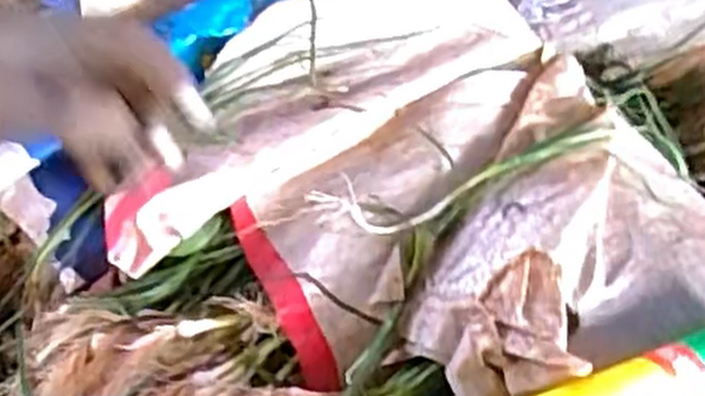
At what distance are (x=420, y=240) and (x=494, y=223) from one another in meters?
0.061

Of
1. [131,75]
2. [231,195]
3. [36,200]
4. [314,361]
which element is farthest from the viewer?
[36,200]

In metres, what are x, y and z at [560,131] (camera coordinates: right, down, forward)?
(0.191, -0.061, 0.814)

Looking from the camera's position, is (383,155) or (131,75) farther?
(383,155)

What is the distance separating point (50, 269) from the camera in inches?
29.61

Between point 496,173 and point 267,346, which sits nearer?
point 267,346

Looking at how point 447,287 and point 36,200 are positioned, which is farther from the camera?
point 36,200

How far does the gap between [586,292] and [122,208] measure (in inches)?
14.06

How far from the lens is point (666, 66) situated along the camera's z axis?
1121 mm

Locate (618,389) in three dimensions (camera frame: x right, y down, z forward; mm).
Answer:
(170, 122, 568)

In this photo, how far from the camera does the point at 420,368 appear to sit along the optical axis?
0.614 metres

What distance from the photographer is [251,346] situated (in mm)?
625

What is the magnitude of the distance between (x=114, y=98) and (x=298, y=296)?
12.86 inches

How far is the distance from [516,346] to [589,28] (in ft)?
2.179

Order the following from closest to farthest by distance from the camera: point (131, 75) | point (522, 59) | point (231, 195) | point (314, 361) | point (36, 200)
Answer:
point (131, 75)
point (314, 361)
point (231, 195)
point (36, 200)
point (522, 59)

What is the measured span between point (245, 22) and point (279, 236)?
0.781 ft

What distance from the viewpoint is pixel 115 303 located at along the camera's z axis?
0.681 m

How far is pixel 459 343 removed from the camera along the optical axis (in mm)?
610

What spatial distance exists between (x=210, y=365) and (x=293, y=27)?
1.183 ft

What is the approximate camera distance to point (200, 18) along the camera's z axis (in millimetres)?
807

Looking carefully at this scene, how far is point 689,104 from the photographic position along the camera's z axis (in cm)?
112.6

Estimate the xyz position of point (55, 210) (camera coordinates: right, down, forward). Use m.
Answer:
(-0.258, 0.011, 0.763)

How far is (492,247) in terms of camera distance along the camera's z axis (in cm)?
67.6
